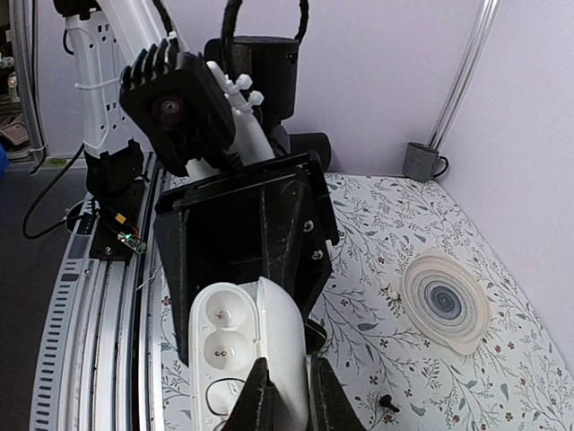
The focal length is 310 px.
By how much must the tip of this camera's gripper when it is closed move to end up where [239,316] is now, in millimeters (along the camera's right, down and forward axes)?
(-18, -16, 10)

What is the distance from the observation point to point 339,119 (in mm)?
707

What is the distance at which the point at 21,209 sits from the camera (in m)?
0.432

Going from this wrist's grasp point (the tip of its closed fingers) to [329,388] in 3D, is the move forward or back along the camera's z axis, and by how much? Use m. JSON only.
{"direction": "back", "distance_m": 0.022}

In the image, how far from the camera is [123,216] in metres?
0.412

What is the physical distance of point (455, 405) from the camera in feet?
1.080

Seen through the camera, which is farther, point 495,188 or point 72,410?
point 495,188

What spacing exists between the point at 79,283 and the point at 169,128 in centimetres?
37.9

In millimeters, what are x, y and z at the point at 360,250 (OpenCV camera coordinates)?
(129, 65, 537)

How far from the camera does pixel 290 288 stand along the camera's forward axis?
11.9cm

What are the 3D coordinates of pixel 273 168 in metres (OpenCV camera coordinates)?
(-0.008, -0.026, 0.173)

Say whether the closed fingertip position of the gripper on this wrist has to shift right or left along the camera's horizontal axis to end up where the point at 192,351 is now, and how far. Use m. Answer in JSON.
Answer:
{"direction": "left", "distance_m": 0.034}

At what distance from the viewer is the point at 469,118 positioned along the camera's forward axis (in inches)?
26.63

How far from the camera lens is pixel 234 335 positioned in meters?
0.099

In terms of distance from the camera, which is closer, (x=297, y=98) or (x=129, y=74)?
(x=129, y=74)

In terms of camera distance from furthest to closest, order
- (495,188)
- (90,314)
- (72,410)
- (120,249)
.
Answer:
1. (495,188)
2. (120,249)
3. (90,314)
4. (72,410)

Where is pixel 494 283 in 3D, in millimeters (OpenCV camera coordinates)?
(434, 145, 531)

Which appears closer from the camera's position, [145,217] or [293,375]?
[293,375]

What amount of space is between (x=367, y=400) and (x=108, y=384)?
31.8 centimetres

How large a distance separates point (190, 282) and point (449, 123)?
32.70 inches

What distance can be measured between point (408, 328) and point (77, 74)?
587 mm

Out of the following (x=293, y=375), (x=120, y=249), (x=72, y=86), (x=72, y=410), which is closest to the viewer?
(x=293, y=375)

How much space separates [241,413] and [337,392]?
0.082 ft

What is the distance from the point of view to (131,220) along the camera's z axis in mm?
459

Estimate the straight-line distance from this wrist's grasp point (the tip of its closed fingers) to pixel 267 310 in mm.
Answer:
23

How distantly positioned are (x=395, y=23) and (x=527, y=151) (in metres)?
0.406

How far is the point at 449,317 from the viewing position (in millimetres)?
439
